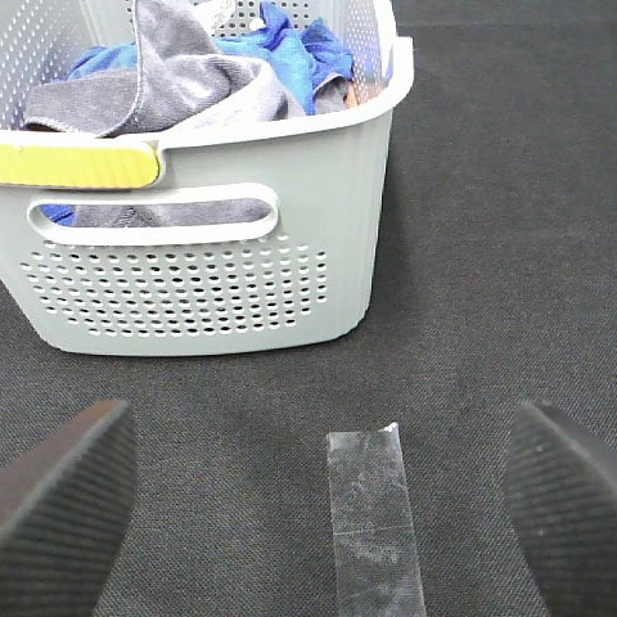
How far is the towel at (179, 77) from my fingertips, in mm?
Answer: Something like 371 millimetres.
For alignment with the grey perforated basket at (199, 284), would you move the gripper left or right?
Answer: left
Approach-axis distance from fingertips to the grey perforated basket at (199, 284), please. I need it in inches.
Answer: Around 9.5 inches forward.
